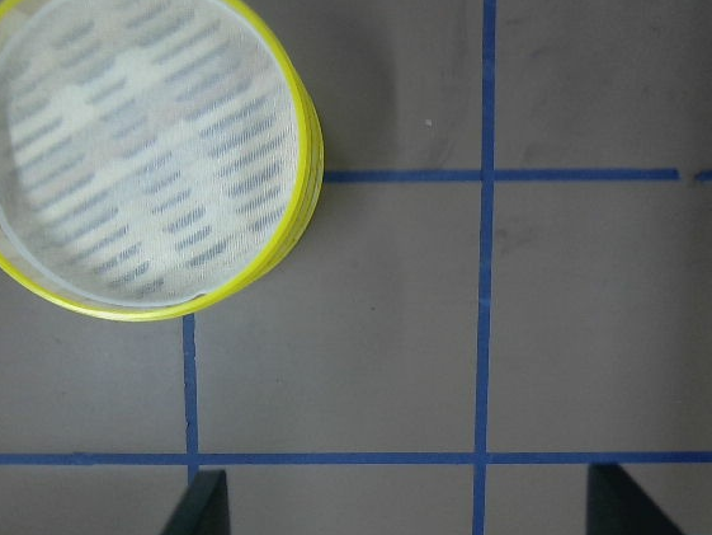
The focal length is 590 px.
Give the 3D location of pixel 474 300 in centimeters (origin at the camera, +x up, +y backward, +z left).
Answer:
(-2.7, -48.0, -9.7)

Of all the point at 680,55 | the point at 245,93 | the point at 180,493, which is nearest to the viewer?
the point at 245,93

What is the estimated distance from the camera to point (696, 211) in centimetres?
46.6

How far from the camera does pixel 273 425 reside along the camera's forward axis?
1.633 feet

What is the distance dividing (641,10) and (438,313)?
0.28 m

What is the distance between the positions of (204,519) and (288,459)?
0.39 m

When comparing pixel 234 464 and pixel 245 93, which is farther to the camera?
pixel 234 464

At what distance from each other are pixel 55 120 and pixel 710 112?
18.96 inches

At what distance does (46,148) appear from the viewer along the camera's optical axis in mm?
384

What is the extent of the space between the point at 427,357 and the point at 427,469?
0.320ft

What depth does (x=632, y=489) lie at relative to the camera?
0.13m

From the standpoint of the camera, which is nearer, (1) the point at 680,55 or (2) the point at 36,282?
(2) the point at 36,282

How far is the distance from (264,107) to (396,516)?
355mm

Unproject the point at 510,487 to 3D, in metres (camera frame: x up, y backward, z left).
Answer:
(-0.187, -0.501, -0.132)

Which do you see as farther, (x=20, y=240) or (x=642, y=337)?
(x=642, y=337)

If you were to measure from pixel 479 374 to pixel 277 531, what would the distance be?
221 mm

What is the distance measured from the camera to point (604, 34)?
449mm

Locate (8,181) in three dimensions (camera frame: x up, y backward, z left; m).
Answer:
(0.056, -0.383, 0.227)

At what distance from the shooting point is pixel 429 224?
472mm

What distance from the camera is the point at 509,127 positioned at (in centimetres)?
46.0

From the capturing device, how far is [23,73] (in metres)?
0.37

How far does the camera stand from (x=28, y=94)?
37.7 cm

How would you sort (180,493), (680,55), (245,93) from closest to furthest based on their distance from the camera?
(245,93), (680,55), (180,493)
